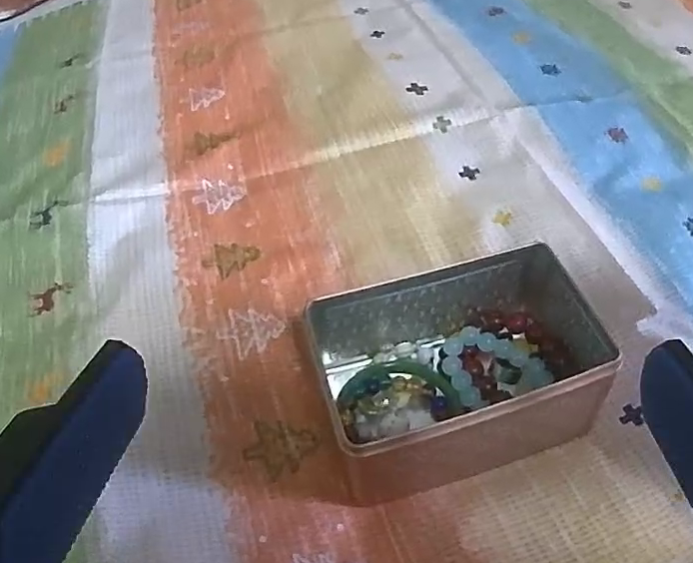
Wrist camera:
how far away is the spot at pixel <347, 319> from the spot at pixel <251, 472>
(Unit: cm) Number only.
10.0
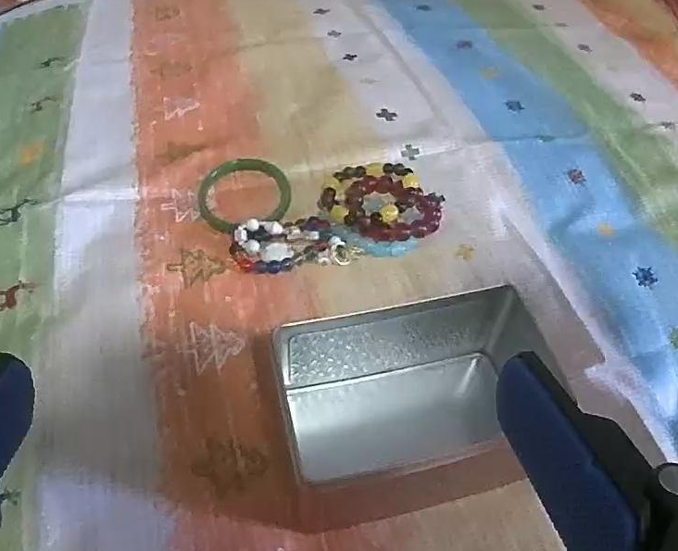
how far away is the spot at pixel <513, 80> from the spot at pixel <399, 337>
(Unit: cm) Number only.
38.7
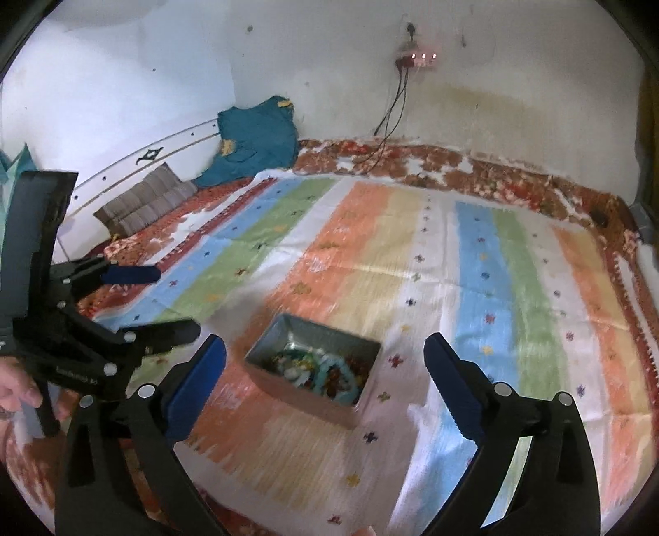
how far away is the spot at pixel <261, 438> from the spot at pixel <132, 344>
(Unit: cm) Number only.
22.0
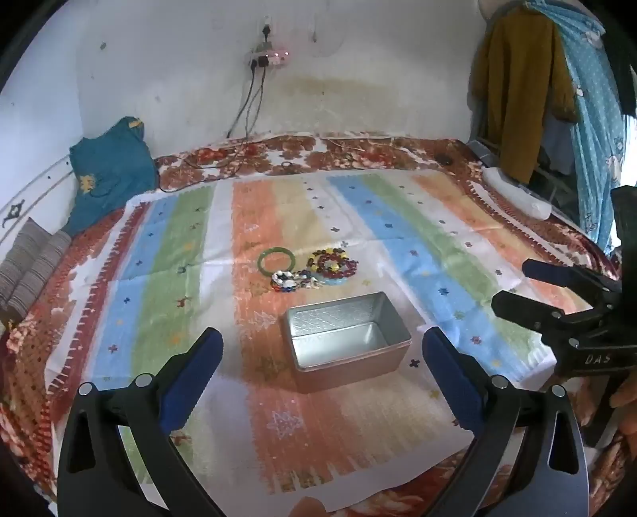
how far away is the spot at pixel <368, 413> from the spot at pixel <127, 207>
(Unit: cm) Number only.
89.1
